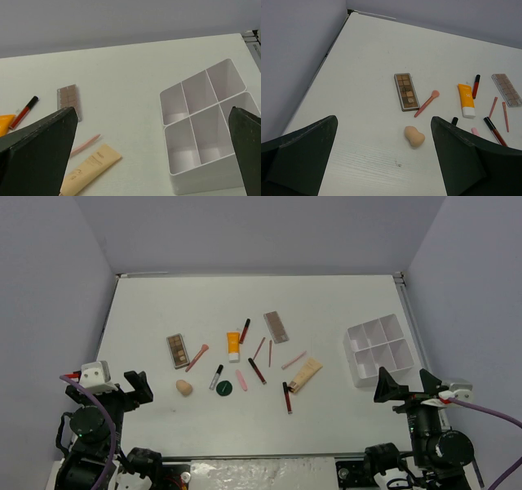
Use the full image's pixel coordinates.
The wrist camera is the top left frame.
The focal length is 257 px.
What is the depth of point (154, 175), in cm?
46.0
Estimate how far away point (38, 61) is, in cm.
80.3
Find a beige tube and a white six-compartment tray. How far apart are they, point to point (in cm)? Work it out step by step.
Beige tube: pixel (87, 170), depth ≈ 46.3 cm
White six-compartment tray: pixel (204, 178), depth ≈ 39.0 cm
Gap in the image plane ≈ 19.9 cm
Depth gap = 46.3 - 39.0 = 7.3 cm
Straight-line distance = √(gap in the image plane² + depth gap²) = √(19.9² + 7.3²) = 21.2 cm
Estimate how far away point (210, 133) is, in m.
0.46
